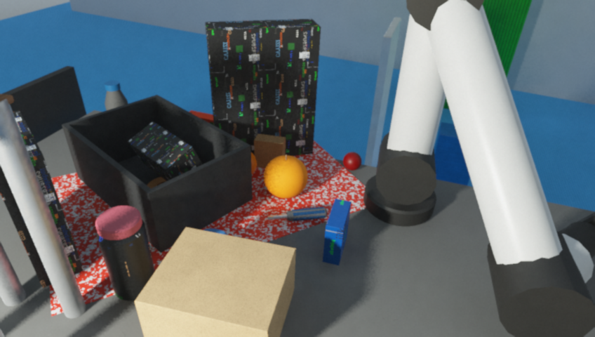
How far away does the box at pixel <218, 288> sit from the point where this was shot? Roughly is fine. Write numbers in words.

five hundred fourteen millimetres

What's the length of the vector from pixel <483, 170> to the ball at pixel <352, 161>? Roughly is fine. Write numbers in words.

three hundred sixty-four millimetres

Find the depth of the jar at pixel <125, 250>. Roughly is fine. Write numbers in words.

five hundred forty millimetres

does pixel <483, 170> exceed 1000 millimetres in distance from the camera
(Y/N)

N

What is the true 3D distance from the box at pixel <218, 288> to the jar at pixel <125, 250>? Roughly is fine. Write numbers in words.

one hundred thirty-five millimetres

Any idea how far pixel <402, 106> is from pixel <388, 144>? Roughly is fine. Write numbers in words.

eighty-four millimetres

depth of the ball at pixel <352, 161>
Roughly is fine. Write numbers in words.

eight hundred seventy-one millimetres

